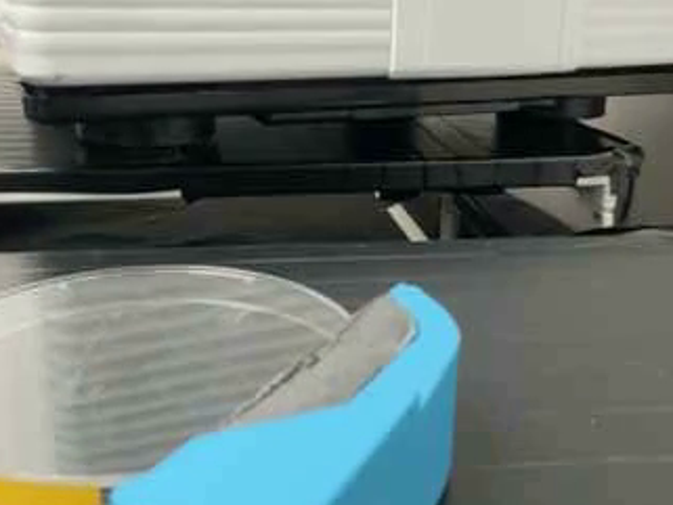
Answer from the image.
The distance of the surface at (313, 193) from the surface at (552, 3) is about 12.2 centimetres.
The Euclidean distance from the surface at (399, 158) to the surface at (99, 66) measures 13.2 centimetres.
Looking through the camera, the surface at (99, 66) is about 31.0 centimetres away.
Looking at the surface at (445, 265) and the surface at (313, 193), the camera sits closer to the surface at (445, 265).
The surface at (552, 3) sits 34.2 centimetres from the camera.
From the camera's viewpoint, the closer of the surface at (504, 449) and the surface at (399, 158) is the surface at (504, 449).
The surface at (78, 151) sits 39.6 centimetres from the camera.
